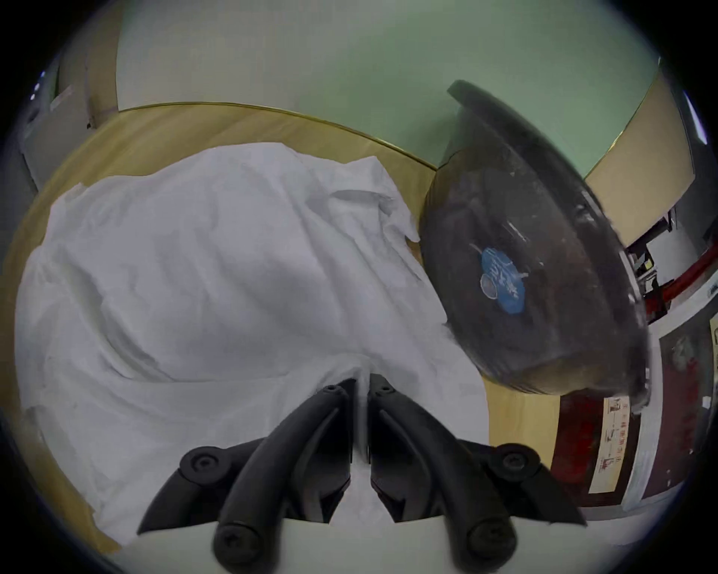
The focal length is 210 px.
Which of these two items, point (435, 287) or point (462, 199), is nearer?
point (462, 199)

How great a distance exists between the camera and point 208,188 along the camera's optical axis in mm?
144

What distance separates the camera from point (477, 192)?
0.420 feet

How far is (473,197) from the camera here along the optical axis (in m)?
0.132

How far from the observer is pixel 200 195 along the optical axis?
5.50 inches

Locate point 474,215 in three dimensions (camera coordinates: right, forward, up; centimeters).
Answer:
(8.5, 13.7, 5.3)

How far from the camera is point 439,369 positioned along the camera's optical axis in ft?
0.478

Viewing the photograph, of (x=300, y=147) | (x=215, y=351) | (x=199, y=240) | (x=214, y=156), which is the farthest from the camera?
(x=300, y=147)

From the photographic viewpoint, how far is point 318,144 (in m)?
0.252

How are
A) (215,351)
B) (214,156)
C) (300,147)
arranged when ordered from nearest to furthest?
(215,351)
(214,156)
(300,147)

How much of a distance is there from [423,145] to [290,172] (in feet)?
0.812

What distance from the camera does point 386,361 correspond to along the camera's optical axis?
0.422 feet

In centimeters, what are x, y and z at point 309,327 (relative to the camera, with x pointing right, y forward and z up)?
(-3.2, 13.0, -2.5)

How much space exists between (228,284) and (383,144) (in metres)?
0.323

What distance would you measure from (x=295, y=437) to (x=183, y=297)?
119 millimetres

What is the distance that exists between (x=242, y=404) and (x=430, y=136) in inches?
15.83

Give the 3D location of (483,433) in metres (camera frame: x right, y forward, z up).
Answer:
(0.104, 0.130, -0.122)

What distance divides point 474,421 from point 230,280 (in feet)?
0.694

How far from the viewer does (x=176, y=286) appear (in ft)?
0.369

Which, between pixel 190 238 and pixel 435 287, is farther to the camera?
pixel 435 287

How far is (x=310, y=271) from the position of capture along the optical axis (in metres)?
0.138

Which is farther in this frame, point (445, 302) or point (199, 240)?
point (445, 302)

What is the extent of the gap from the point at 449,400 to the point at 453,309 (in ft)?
0.235
